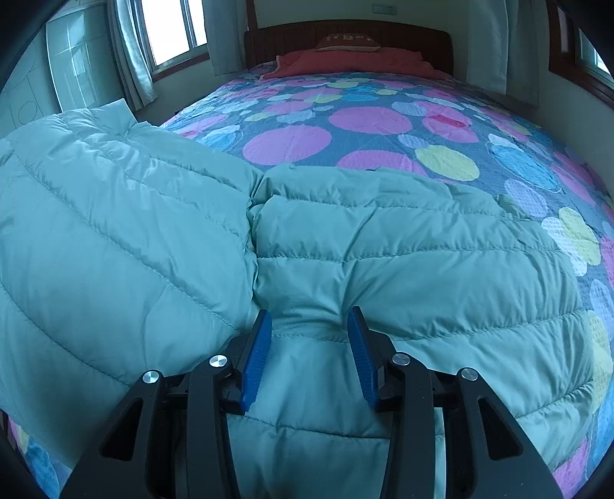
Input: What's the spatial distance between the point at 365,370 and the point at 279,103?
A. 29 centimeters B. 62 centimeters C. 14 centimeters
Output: B
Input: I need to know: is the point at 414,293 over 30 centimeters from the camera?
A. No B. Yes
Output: A
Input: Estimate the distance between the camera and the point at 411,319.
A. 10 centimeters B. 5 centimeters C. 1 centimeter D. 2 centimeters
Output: A
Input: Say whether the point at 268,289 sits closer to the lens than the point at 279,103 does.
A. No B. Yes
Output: B
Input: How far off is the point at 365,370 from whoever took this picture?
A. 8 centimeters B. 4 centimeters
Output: A
